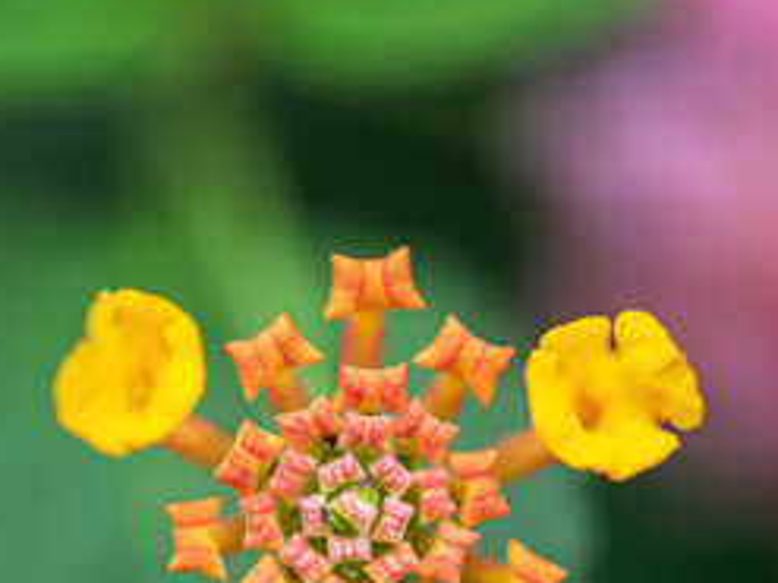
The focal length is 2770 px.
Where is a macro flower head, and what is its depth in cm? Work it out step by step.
Position in the image: (363, 477)
Edges: (74, 433), (697, 420)
Size in the image = √((697 - 74)² + (433 - 420)²) = 623 px
Actual size ≈ 2.5 cm
Distance from the camera = focal length × actual size / size in the image = 2770 × 2.5 / 623 = 11.1 cm
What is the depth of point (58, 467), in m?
0.148
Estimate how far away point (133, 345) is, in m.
0.113
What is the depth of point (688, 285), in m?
0.170
